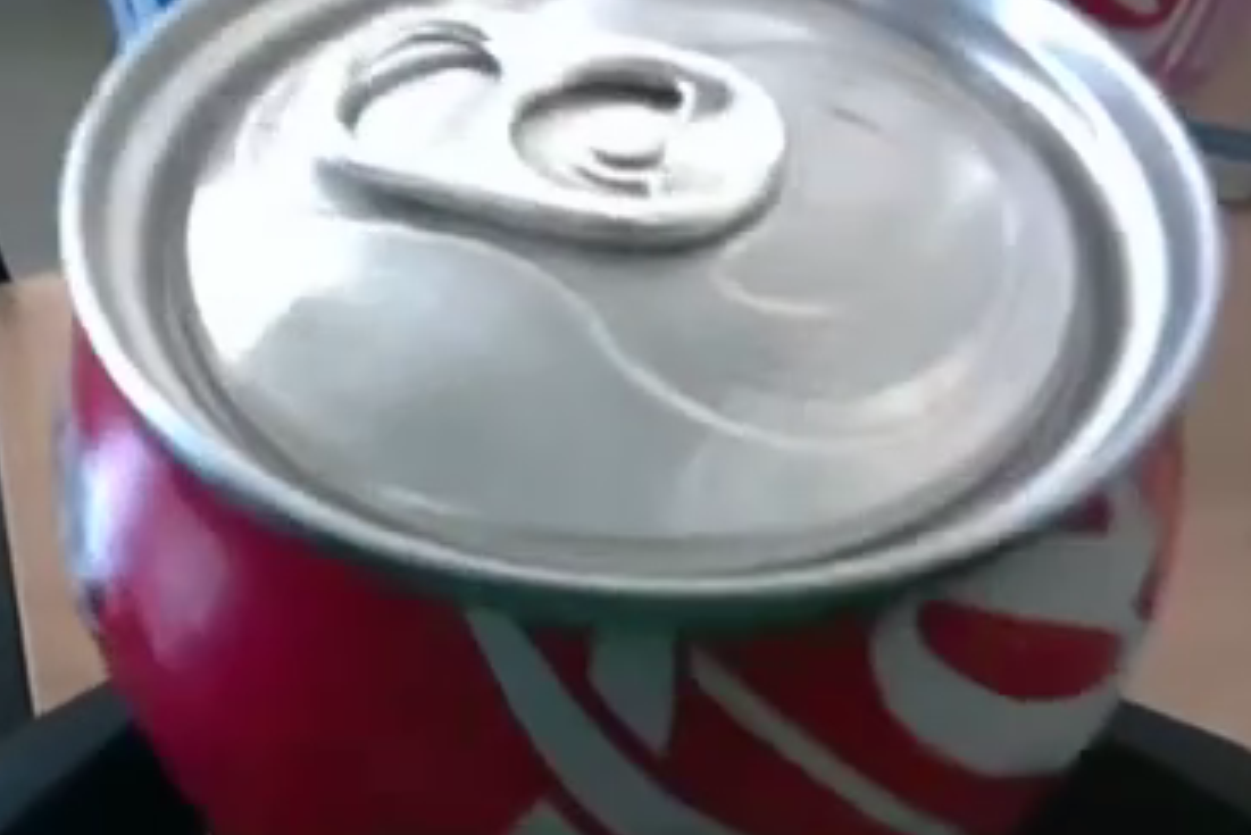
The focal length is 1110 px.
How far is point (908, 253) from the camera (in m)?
0.06
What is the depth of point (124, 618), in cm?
6.7
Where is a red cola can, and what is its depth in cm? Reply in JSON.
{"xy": [642, 236], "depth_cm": 6.3}
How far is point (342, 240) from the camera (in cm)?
6.4
